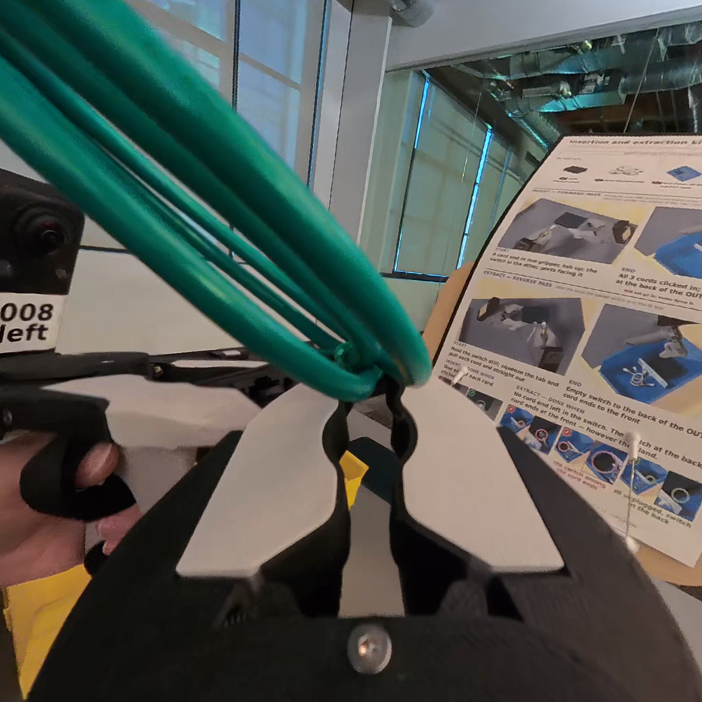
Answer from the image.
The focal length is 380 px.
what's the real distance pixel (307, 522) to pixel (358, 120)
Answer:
377 cm.
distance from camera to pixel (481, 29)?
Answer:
270 cm.
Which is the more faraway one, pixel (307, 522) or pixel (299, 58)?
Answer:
Pixel (299, 58).
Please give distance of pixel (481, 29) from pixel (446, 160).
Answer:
215 cm.
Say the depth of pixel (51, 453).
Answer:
14 cm.
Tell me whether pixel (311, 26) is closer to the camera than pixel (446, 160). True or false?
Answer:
True.
